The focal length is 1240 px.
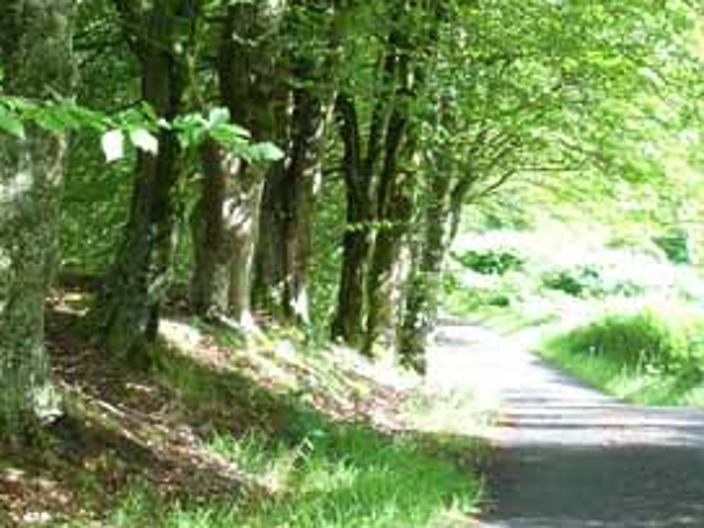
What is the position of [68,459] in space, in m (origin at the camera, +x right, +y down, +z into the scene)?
(-1.75, 1.21, 7.56)

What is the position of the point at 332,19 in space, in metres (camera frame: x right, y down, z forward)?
(-0.22, -2.70, 13.69)

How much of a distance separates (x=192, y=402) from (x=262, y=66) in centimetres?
424

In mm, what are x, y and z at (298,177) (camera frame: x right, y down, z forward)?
(-746, -1203, 17208)

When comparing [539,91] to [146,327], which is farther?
[539,91]

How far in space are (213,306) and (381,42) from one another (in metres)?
3.79

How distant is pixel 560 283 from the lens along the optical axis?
53362mm

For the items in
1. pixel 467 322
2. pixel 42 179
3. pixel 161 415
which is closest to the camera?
pixel 42 179

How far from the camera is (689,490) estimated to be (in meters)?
11.1

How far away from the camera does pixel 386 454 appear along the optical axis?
10.9 meters

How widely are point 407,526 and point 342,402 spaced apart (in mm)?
5900

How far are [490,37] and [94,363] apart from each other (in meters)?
9.37

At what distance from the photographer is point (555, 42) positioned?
16957 millimetres

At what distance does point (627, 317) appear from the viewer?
32.3m

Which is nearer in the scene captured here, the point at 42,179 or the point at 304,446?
the point at 42,179

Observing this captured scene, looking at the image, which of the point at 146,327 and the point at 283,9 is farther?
the point at 283,9

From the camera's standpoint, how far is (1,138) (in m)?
7.06

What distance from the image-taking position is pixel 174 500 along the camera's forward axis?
7549mm

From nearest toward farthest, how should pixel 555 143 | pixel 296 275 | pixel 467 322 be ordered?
pixel 296 275 → pixel 555 143 → pixel 467 322

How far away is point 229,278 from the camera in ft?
44.4

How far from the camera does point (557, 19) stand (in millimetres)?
16503

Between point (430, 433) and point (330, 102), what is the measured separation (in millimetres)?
4196

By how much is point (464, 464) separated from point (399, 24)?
5.33m
